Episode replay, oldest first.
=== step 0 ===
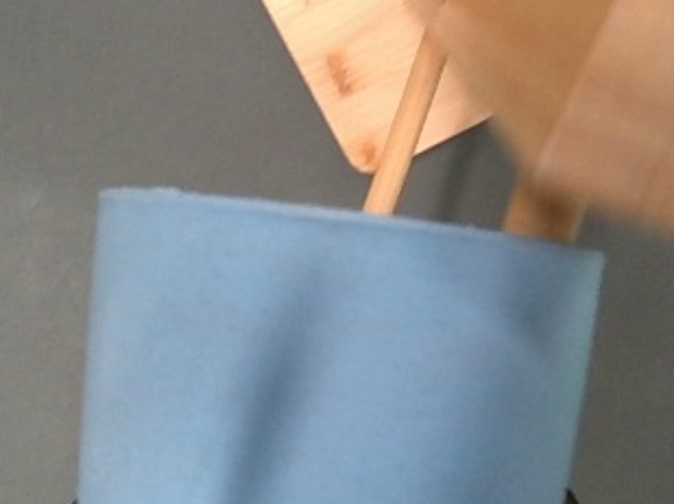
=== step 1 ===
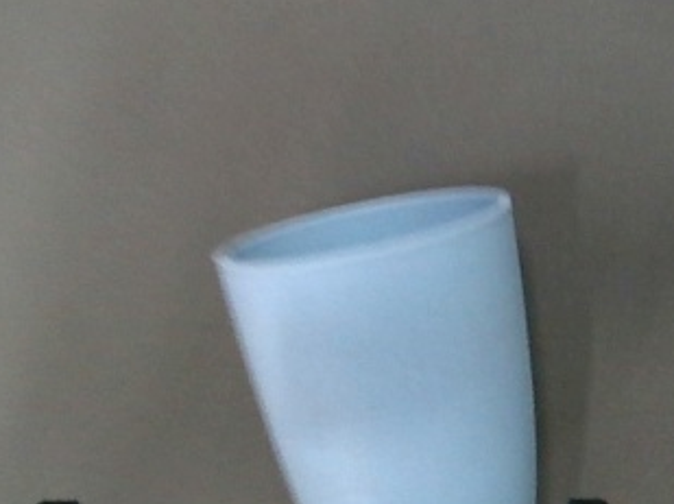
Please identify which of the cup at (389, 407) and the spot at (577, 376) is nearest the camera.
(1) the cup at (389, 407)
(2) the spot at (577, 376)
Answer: (1) the cup at (389, 407)
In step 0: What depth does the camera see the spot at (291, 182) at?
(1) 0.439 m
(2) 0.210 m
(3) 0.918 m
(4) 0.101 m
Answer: (1) 0.439 m
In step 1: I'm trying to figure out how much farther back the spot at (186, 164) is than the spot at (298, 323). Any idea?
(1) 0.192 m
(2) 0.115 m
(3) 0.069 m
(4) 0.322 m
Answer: (3) 0.069 m
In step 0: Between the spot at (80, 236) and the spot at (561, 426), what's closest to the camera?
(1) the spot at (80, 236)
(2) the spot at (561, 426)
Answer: (2) the spot at (561, 426)
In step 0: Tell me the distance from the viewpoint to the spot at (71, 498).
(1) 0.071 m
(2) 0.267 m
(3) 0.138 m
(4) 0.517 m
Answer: (4) 0.517 m
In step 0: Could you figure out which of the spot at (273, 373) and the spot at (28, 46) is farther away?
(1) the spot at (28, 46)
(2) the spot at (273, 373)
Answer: (1) the spot at (28, 46)
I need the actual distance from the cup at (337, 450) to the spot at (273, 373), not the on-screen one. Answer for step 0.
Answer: 0.012 m.
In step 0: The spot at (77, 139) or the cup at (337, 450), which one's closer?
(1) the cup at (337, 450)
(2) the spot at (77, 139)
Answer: (1) the cup at (337, 450)
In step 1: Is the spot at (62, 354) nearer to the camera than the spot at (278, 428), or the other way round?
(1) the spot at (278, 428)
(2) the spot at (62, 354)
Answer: (1) the spot at (278, 428)
